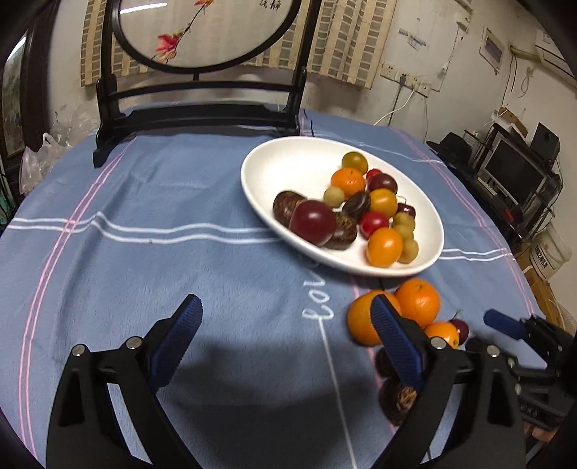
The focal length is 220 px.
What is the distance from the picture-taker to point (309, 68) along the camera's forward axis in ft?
2.523

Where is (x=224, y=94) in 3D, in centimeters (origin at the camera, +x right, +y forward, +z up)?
(-28.3, 84.5, 66.2)

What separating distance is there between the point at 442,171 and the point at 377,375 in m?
0.514

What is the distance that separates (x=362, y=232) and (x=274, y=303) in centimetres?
11.8

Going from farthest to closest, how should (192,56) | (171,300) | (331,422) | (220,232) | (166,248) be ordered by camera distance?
(192,56)
(220,232)
(166,248)
(171,300)
(331,422)

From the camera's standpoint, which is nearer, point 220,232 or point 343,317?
point 343,317

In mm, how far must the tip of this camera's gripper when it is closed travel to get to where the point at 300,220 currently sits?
61

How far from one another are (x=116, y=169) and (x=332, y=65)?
2.758 feet

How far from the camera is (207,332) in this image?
139 millimetres

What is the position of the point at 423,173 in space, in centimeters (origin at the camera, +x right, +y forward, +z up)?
(30.9, 41.1, 14.3)

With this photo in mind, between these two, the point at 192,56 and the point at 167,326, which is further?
the point at 192,56

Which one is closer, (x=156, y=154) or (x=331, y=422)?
(x=331, y=422)

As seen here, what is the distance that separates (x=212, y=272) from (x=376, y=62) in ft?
3.347

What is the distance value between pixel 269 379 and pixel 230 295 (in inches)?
2.73

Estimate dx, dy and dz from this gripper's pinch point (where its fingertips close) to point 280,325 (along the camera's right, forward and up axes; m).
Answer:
(-0.003, 0.022, -0.029)

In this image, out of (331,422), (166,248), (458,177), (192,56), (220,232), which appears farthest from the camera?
(458,177)

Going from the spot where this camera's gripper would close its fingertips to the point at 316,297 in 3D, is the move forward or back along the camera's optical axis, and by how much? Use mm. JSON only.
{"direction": "forward", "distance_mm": 44}

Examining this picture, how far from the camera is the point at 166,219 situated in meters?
0.202

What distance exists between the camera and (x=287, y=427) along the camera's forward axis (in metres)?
0.102

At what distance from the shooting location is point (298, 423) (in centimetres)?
10.5

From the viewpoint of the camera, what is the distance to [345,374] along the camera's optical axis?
13.2cm

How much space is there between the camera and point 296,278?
184 millimetres

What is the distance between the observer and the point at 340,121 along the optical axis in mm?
533

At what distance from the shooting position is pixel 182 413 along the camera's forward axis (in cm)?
9.5

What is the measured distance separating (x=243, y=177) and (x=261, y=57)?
2.791 feet

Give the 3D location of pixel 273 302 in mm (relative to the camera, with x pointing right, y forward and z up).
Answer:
(-10, 165, -50)

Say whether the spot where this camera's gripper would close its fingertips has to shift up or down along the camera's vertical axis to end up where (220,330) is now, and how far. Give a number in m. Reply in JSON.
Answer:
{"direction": "down", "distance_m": 0.031}
